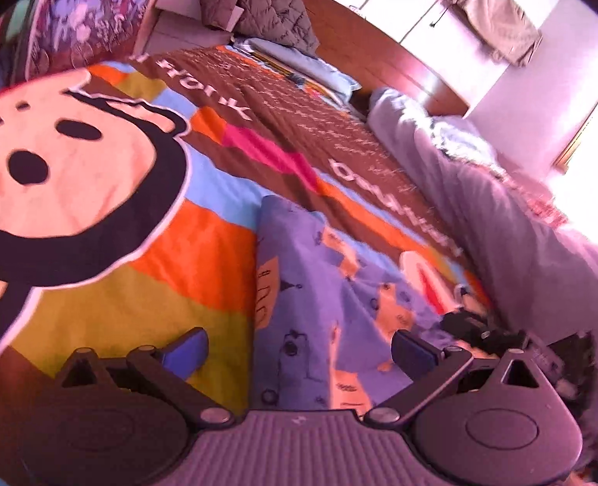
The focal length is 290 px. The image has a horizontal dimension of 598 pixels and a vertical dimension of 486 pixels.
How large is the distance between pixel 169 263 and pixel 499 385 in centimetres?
17.1

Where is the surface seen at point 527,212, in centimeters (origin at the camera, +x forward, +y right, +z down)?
(51.4, 53.1, -8.2)

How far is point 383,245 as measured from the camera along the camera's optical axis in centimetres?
38.2

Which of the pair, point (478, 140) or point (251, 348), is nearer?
point (251, 348)

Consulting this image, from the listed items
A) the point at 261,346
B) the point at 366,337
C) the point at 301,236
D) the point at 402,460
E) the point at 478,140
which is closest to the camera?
the point at 402,460

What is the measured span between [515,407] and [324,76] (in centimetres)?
150.1

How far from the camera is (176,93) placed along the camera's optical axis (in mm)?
355

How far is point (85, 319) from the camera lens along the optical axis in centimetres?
10.4

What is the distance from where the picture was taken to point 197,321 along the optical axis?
0.14m

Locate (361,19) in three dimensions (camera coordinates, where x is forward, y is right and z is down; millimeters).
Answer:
(1320, 367, -1354)

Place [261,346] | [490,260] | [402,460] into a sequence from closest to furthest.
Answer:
[402,460] → [261,346] → [490,260]

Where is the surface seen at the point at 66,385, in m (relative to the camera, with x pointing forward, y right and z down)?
(0.058, -0.071, 0.042)

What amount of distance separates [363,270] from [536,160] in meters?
1.55

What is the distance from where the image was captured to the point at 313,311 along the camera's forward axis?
15.6 cm

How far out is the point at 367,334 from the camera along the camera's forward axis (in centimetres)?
17.8

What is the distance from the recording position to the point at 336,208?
36.8 centimetres

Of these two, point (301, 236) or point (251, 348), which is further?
point (301, 236)

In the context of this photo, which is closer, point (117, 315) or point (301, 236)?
point (117, 315)

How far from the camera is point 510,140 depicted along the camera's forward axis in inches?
51.18

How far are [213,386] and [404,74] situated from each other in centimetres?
192.6

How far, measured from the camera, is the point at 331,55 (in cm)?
142.8

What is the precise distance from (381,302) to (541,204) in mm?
783

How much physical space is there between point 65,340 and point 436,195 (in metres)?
0.86
